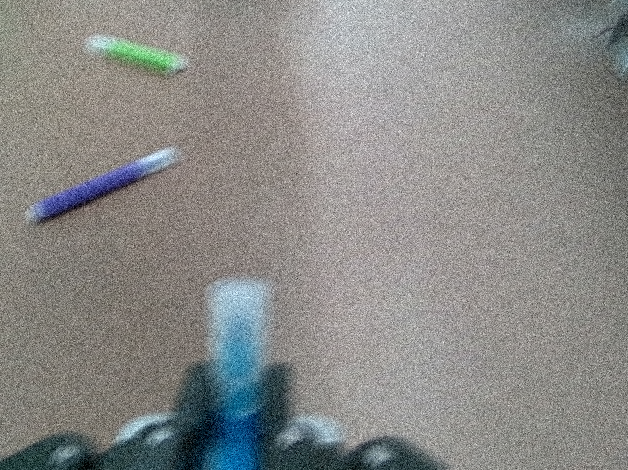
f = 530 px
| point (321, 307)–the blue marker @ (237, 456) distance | 24.3 cm |
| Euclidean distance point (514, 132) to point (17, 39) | 59.1 cm |
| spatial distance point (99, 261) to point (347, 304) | 19.9 cm |
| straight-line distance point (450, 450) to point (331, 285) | 13.3 cm |
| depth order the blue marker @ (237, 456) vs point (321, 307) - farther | Point (321, 307) |
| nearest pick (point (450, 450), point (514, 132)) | Point (450, 450) |
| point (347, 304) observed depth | 38.6 cm |
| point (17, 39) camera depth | 62.7 cm |
